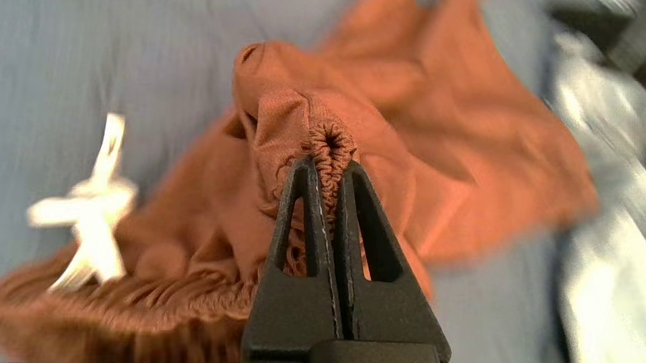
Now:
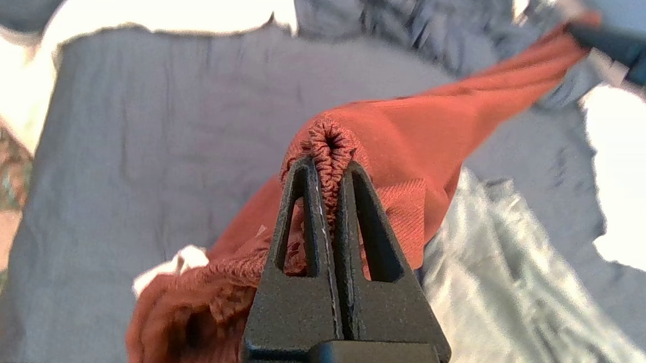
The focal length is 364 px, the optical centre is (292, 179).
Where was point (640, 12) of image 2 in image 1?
out of view
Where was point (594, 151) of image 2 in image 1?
out of view
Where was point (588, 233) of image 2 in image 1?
out of view
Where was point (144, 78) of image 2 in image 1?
out of view
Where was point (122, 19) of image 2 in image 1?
out of view
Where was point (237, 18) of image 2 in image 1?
out of view
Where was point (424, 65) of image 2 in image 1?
out of view
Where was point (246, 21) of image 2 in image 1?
out of view
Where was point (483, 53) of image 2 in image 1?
out of view
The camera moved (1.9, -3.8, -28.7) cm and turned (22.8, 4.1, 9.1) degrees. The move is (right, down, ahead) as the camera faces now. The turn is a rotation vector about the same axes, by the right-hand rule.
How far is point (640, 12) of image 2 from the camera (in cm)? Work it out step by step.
Same point in image 1: out of view, so can't triangulate
Depth by eye ≈ 147.1 cm
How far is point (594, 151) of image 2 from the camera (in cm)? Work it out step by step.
Same point in image 1: out of view, so can't triangulate
Depth by eye ≈ 111.4 cm
